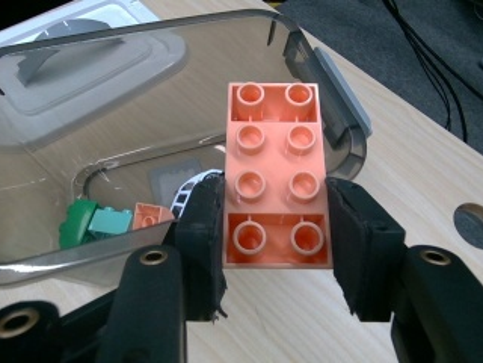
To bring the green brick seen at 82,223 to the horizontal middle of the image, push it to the right.
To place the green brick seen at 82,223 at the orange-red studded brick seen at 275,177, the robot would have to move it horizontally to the right in the image.
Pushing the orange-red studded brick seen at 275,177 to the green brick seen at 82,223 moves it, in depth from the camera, farther
